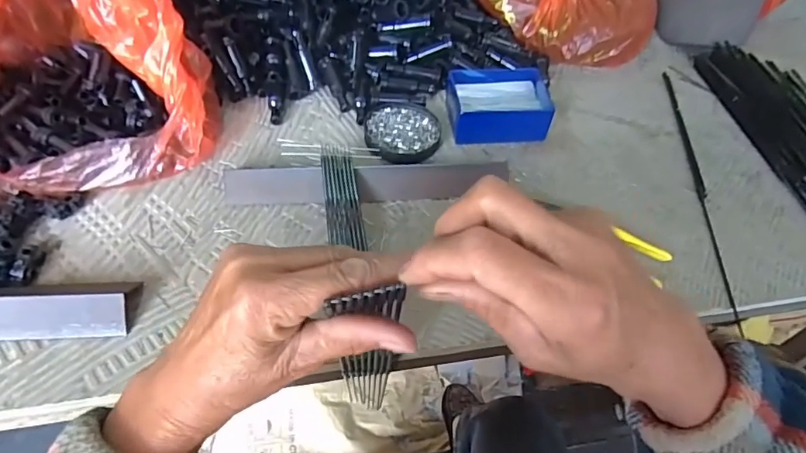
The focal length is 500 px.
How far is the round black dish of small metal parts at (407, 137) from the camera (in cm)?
56.5
